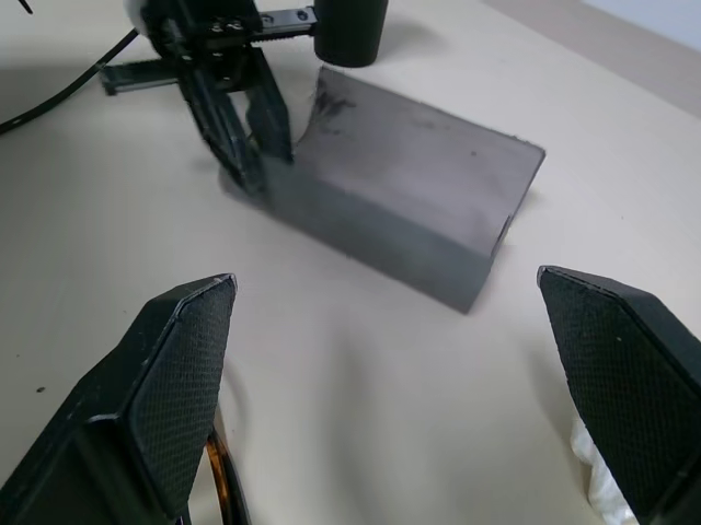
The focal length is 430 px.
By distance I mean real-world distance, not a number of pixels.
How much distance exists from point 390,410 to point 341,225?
99mm

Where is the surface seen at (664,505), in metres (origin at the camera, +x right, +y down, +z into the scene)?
(0.047, 0.036, 0.063)

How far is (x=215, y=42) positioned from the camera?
0.215 metres

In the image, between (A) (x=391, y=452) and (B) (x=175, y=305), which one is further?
(A) (x=391, y=452)

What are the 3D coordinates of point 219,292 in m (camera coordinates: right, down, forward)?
(-0.026, 0.006, 0.092)

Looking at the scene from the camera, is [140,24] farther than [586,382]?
Yes

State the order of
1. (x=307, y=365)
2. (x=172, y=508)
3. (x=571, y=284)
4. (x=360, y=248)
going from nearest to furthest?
(x=172, y=508), (x=571, y=284), (x=307, y=365), (x=360, y=248)

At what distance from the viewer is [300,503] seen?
5.96 inches

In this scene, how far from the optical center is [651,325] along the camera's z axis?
0.068 metres

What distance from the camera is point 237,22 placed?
21.8 centimetres

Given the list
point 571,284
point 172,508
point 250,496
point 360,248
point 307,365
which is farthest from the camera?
point 360,248

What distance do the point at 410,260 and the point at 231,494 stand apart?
13.4 centimetres

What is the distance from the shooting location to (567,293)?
90 millimetres

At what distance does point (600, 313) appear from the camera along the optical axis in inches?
3.08

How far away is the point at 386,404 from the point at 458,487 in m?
0.040

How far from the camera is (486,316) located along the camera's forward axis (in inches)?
8.36

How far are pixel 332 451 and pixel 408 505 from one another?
33mm

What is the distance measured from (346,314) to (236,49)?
0.150m

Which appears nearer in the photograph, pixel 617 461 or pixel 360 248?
pixel 617 461

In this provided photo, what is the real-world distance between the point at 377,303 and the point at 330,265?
1.28 inches

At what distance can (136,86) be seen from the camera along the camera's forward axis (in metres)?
0.215

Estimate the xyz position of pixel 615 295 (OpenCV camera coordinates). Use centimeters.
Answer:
(4.8, 0.6, 7.6)

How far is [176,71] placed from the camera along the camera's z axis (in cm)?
21.9
